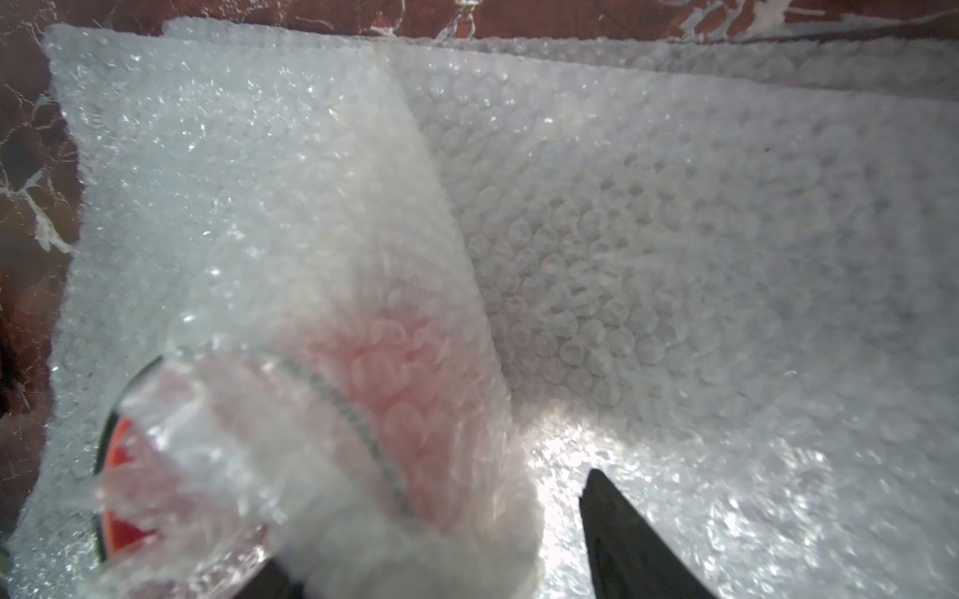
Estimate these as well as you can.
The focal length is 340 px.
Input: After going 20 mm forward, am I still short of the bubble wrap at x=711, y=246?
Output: Yes
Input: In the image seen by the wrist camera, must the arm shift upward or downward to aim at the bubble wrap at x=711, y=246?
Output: Up
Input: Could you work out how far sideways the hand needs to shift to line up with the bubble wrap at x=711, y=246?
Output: Right: 85 mm
